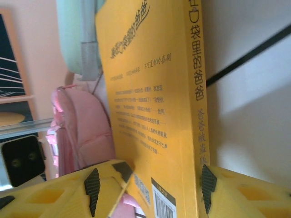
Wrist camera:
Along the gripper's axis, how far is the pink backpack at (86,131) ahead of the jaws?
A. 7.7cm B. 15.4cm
B
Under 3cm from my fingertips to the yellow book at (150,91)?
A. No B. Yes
A
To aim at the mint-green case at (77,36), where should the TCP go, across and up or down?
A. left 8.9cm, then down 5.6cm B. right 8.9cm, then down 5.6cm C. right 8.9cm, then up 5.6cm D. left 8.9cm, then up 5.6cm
D
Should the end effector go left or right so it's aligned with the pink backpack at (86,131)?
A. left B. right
A
